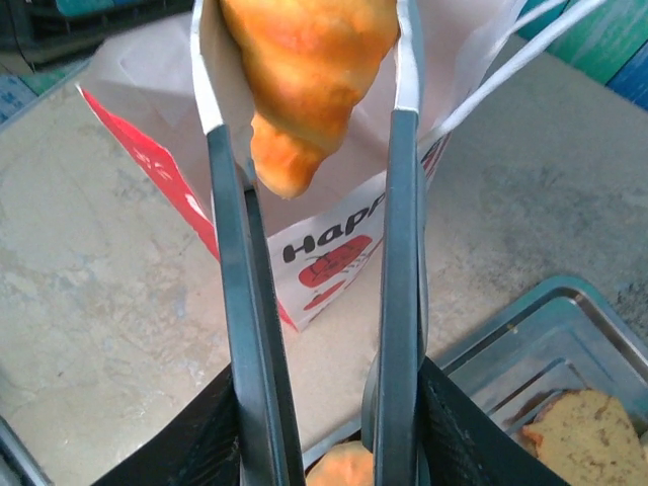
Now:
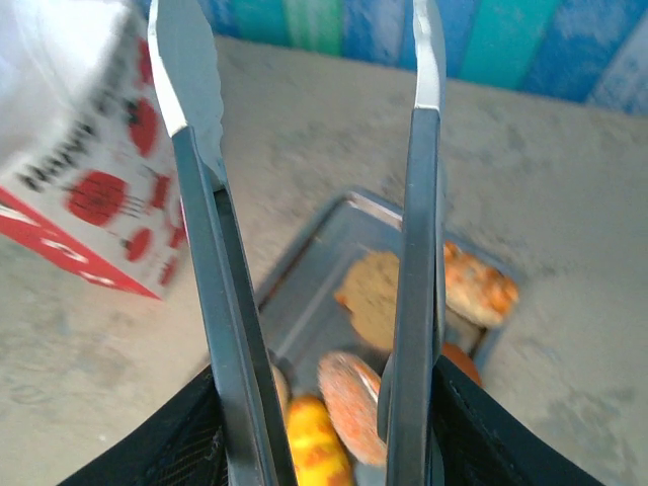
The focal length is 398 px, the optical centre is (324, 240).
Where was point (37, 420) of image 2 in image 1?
[127, 410]
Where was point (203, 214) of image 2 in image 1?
moved
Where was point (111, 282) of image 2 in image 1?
hidden
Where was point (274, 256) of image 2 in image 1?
[454, 329]
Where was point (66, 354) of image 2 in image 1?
[176, 344]
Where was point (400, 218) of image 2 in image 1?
[635, 350]
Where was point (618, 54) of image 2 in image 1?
out of view
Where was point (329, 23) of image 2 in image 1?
[625, 40]
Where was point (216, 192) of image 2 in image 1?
on the gripper
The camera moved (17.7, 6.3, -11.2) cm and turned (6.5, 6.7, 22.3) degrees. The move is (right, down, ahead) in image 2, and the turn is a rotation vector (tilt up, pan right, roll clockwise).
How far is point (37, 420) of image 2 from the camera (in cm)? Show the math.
Same point in image 1: (127, 410)
Lens distortion: small
With the camera's turn undone = (127, 410) rotated by (-6.5, -6.7, -22.3) degrees = (152, 560)
Parallax in y = 560 - 420 = 140 px
Pixels from centre = 560 - 240 = 320 px
Depth = (focal length × move down - pixels from centre × move ahead) / parallax = (398 × 6.3 - 320 × (-11.2)) / 140 = (2507.4 - (-3584)) / 140 = 6091.4 / 140 = 43.5 cm
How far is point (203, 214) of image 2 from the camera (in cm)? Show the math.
Same point in image 1: it moved, so can't triangulate
Estimated depth ≈ 9.4 cm
